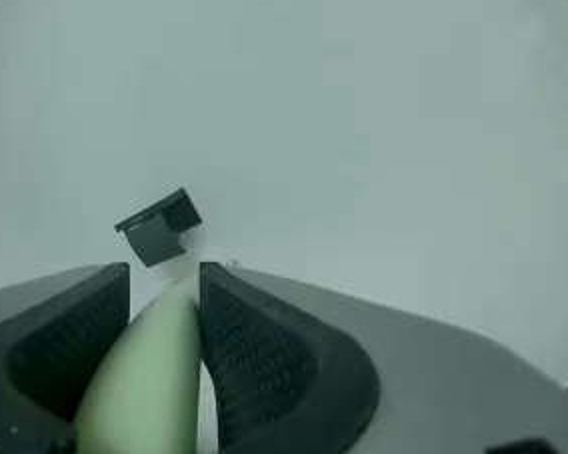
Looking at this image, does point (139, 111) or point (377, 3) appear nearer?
point (377, 3)

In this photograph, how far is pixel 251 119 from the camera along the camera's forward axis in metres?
0.625

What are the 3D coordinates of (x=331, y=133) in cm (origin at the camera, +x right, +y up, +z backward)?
(10.0, 18.0, -61.4)

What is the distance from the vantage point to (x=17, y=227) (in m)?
0.896

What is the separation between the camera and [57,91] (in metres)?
0.668

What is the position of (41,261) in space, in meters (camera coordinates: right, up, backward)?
(-0.861, -0.194, -0.921)

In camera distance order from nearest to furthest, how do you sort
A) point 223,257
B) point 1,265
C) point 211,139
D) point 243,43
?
1. point 243,43
2. point 211,139
3. point 223,257
4. point 1,265

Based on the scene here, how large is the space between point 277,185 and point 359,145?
0.186m

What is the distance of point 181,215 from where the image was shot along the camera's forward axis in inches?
27.11

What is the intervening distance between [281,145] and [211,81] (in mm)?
211

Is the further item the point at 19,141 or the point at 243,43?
the point at 19,141

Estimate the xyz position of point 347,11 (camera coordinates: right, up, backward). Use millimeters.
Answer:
(155, 401, -521)

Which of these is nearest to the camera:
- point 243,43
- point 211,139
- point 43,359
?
point 43,359

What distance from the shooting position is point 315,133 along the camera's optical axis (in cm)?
61.8

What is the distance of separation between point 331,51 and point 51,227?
39.51 inches

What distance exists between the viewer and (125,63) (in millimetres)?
613

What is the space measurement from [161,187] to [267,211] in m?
0.273

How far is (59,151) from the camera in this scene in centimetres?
74.1

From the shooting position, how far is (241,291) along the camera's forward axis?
99 mm

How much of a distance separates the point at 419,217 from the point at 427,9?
398 millimetres

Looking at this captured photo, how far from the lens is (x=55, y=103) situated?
26.95 inches

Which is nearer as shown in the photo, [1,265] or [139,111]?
[139,111]

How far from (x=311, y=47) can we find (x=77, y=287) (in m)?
0.616
